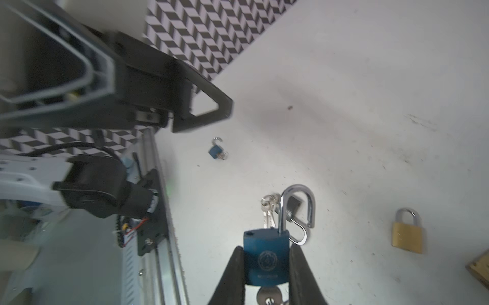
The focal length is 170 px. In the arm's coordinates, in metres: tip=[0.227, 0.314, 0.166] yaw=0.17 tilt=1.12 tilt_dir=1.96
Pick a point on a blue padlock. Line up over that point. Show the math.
Blue padlock: at (265, 261)
Going straight down, the gripper lands at: (260, 258)
Gap right in the picture ≈ 0.008 m
Gap up in the picture ≈ -0.003 m
Picture right, in the arm's axes = (cos(yaw), sin(yaw)) = (cos(0.17), sin(0.17)) = (0.986, 0.169)
Picture up, in the arm's axes = (-sin(yaw), cos(yaw)) = (-0.169, 0.986)
Move = gap right × picture right + gap up × picture up = 0.008 × (0.986, 0.169) + (-0.003) × (-0.169, 0.986) = (0.008, -0.002) m
New position = tip + move = (0.227, 0.314) + (0.008, -0.002) = (0.235, 0.312) m
Distance to move = √(0.008² + (-0.002)²) = 0.008 m
Lined up before moving (within 0.02 m)? 0.008 < 0.02, so yes
